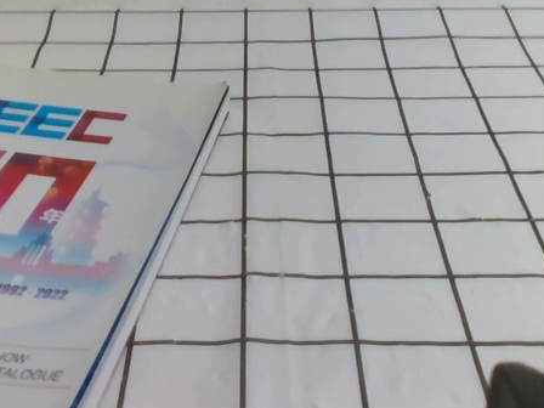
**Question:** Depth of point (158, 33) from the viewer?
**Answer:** Somewhere near 0.531 m.

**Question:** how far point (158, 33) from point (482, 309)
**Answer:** Somewhere around 0.319 m.

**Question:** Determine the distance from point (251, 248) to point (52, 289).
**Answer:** Looks like 0.096 m.

